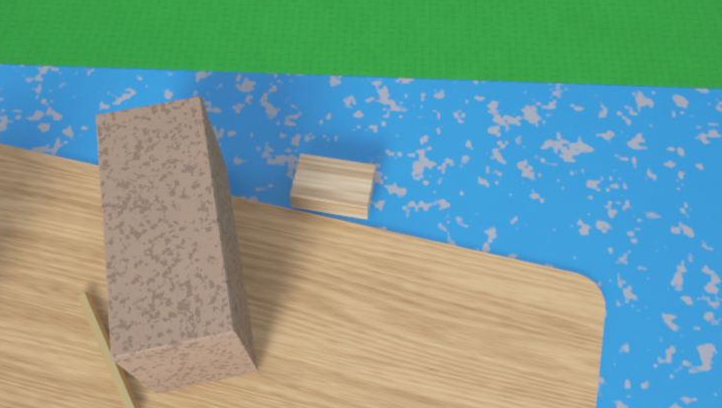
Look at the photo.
<question>Would you say the block seen at (333, 186) or the spot at pixel (498, 36) is farther from the camera?</question>
<answer>The spot at pixel (498, 36).</answer>
<question>How far is the box seen at (171, 249) from me, looking through this camera? (in centimeters) No need to be exact.</question>
<answer>32 centimetres.</answer>
<question>What's the distance to the spot at pixel (71, 395) from the camera position? (in centimeters) No need to be exact.</question>
<answer>36 centimetres.</answer>
<question>Which one's further back, the spot at pixel (160, 125) or the spot at pixel (380, 140)?</question>
<answer>The spot at pixel (380, 140).</answer>
<question>How much distance separates the camera from the spot at pixel (470, 301)? (in centimeters) No need to be exact.</question>
<answer>38 centimetres.</answer>
<question>I want to know how far the spot at pixel (591, 293) is from the camera. (in centimeters) No need to be exact.</question>
<answer>38 centimetres.</answer>
<question>What is the depth value of the spot at pixel (59, 147)? (in centimeters) No need to be exact.</question>
<answer>43 centimetres.</answer>
